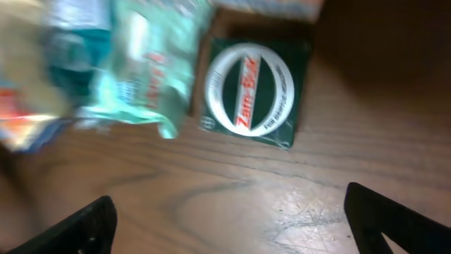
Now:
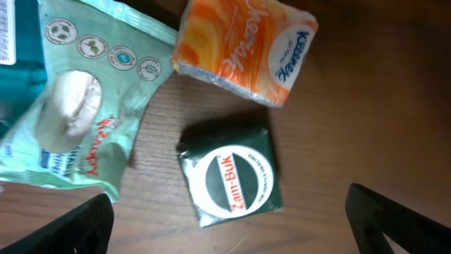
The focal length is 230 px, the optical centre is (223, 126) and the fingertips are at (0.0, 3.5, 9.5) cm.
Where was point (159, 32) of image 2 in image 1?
out of view
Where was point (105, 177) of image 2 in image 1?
[163, 112]
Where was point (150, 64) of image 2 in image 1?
[187, 1]
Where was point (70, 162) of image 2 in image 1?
[135, 93]
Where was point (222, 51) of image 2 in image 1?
out of view
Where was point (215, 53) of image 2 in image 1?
out of view
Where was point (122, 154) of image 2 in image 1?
[180, 98]
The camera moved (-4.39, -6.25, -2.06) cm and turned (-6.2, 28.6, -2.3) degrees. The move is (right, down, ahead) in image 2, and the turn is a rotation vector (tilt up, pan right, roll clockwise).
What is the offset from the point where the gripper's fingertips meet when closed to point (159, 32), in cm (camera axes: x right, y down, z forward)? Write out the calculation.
Same point in image 1: out of view, so can't triangulate
Estimated depth ~ 13.1 cm
Right of the camera = (x - centre x) * depth / focal length = (159 - 223) * 13.1 / 230 = -3.6 cm
Down from the camera = (y - centre y) * depth / focal length = (32 - 126) * 13.1 / 230 = -5.4 cm
Offset = (right, down, depth) - fingertips = (-3.6, -5.4, 13.1) - (0.0, 3.5, 9.5) = (-3.6, -8.9, 3.6) cm
Would closing now pinch that exact spot? no
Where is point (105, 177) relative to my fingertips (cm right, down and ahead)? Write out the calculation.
Same point in image 1: (163, 112)
Lens distortion: small
Without the rotation = (163, 112) rotated by (6.2, -28.6, 2.3) degrees = (6, 71)
Shift in y = 71 - 177 = -106 px
Pixels from centre = 71 - 126 = -55 px
Depth = (focal length * move down - pixels from centre * move ahead) / shift = (230 * (-6.25) - (-55) * (-2.06)) / (-106) = (-1437.5 - 113.3) / (-106) = -1550.8 / (-106) = 14.6 cm
Right of the camera = (x - centre x) * depth / focal length = (105 - 223) * 14.6 / 230 = -7.5 cm
Down from the camera = (y - centre y) * depth / focal length = (177 - 126) * 14.6 / 230 = 3.2 cm
Offset = (right, down, depth) - fingertips = (-7.5, 3.2, 14.6) - (0.0, 3.5, 9.5) = (-7.5, -0.3, 5.1) cm
Would closing now pinch that exact spot? no
